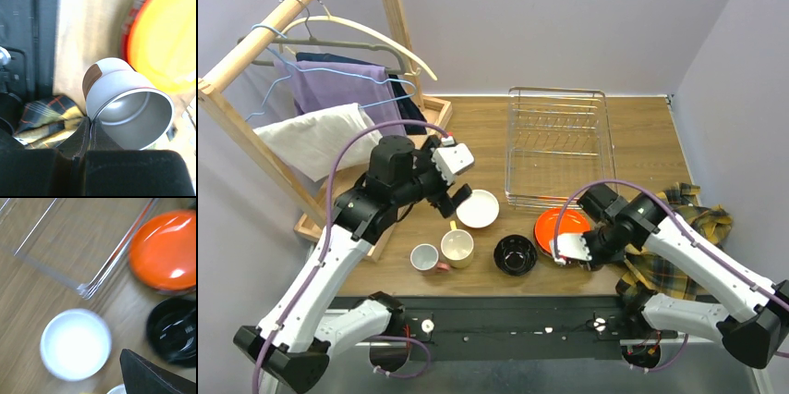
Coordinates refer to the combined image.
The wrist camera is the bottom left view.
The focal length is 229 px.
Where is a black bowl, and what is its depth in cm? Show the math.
Position in the image: (184, 331)
Edges: (184, 298), (184, 367)
Apparent size = 367 - 298 = 69 px
Physical size ≈ 11.0 cm
Depth = focal length * physical size / apparent size = 229 * 11.0 / 69 = 36.5 cm
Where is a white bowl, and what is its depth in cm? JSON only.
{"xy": [76, 344], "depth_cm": 42.4}
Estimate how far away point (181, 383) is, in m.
0.09
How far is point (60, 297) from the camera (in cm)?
46.6
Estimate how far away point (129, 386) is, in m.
0.13
